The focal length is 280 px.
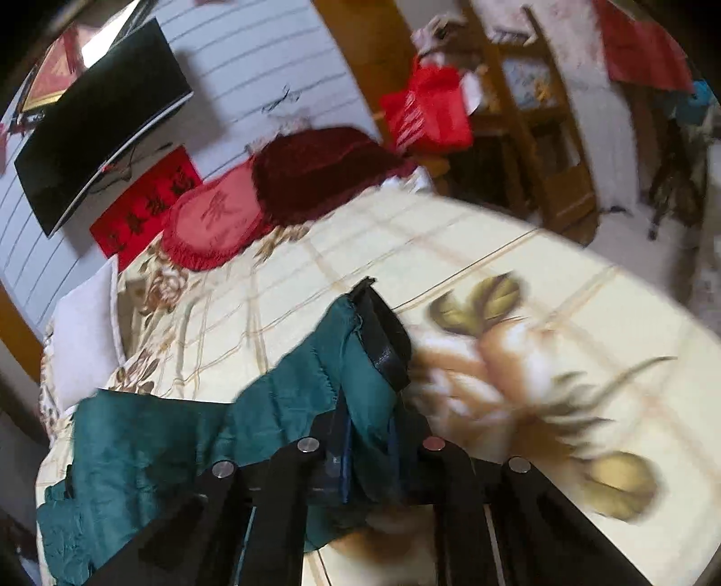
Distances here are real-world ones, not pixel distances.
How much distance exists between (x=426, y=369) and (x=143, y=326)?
860mm

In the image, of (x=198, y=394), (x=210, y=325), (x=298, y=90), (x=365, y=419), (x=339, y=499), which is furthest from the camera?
(x=298, y=90)

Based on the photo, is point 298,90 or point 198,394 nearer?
point 198,394

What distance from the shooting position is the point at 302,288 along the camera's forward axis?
1.112ft

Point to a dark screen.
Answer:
(99, 122)

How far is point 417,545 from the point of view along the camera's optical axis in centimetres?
10.6

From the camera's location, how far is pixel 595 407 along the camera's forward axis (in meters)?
0.11

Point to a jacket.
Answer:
[356,361]

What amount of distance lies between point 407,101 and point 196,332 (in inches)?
35.63

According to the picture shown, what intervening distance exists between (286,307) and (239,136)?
80.5 cm

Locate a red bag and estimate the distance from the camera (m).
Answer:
[428,108], 0.620 m

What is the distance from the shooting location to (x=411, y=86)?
25.83 inches

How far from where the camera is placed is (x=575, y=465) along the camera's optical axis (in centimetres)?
9.8

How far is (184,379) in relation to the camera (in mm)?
303

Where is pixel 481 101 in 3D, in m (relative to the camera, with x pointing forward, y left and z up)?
(0.591, -0.354, 0.658)

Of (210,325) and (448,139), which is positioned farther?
(448,139)

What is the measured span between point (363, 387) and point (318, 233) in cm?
42.0

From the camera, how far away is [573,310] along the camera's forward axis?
0.16 m

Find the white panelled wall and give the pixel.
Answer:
(253,59)

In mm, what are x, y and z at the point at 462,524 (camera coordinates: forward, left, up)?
(46, -22, -45)

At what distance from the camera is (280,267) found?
423mm
